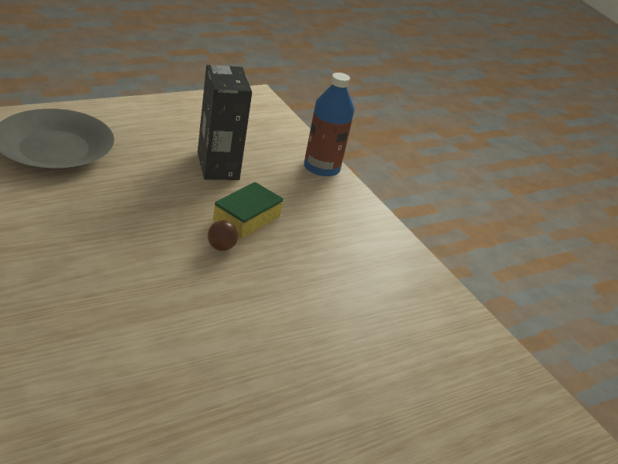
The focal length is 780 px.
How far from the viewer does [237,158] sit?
4.281ft

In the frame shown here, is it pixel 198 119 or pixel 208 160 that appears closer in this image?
pixel 208 160

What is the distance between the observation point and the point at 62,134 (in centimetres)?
134.7

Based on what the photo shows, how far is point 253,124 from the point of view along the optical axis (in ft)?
4.930

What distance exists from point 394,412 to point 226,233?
36.1 centimetres

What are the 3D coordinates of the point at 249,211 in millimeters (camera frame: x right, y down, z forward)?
(-91, -32, 1200)

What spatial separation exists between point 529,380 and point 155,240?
0.571m

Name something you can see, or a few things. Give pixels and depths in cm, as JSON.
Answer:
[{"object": "bottle", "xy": [330, 128], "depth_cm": 133.6}, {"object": "plate", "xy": [54, 138], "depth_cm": 133.2}, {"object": "sponge", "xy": [249, 208], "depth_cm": 120.6}, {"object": "ball", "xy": [222, 235], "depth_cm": 113.8}]

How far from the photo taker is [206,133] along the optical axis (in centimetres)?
128.7

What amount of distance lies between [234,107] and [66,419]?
0.574 metres

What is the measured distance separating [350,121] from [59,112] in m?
0.513

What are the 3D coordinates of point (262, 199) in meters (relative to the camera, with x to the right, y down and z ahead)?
(-0.074, -0.052, 1.233)

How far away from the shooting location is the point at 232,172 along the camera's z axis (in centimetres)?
132.0

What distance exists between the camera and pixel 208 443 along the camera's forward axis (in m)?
0.881

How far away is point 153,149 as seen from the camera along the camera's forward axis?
136.5cm

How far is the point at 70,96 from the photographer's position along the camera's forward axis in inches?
110.83

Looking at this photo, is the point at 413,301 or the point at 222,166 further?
the point at 222,166

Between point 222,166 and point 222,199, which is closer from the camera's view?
point 222,199
